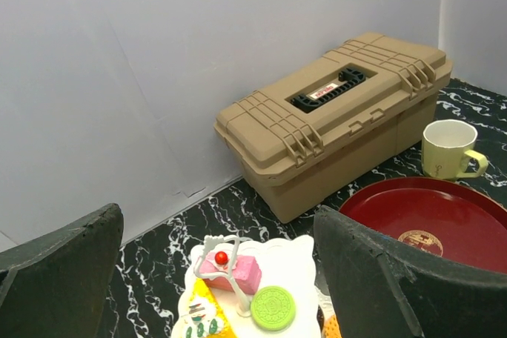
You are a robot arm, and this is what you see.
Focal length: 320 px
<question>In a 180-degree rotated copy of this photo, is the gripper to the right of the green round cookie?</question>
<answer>yes</answer>
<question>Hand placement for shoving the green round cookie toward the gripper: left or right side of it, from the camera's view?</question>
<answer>right</answer>
